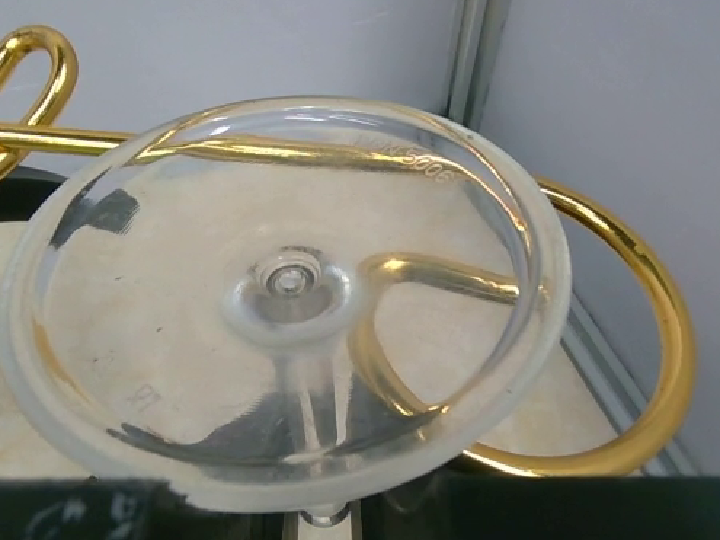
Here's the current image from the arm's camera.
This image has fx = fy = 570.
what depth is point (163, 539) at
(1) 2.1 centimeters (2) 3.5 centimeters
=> (2)
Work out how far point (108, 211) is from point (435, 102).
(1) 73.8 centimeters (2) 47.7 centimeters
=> (2)
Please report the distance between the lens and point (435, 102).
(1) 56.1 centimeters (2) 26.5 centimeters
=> (1)
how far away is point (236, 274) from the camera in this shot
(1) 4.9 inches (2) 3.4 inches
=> (1)
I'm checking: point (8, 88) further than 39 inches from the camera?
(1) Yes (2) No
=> (2)
